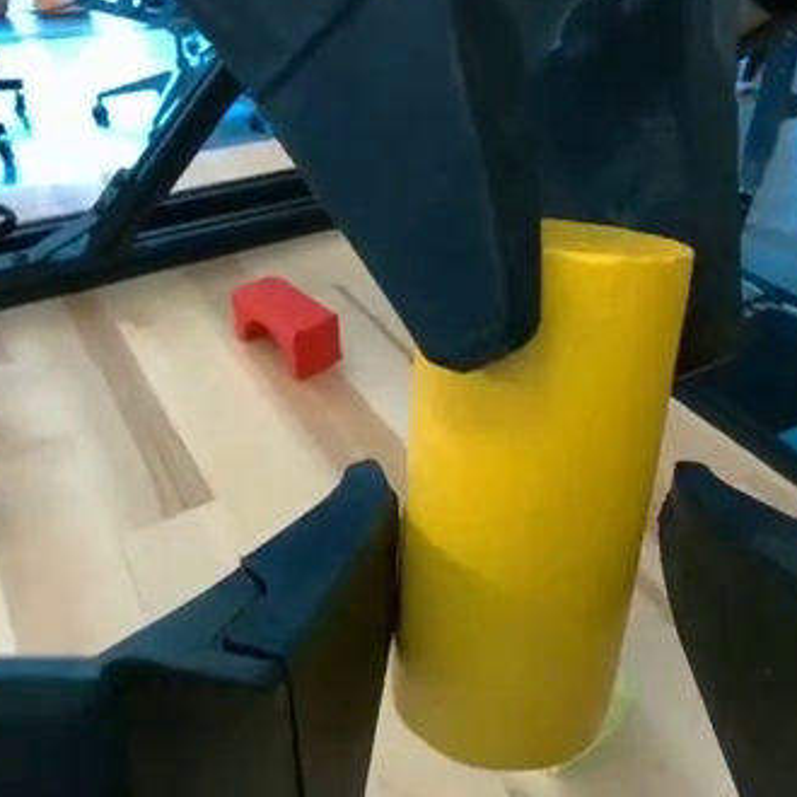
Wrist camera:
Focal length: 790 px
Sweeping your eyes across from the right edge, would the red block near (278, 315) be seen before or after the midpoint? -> after
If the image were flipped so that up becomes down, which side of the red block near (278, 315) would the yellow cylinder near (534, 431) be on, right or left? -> right
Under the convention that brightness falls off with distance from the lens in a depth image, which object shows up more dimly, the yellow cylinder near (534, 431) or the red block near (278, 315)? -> the red block
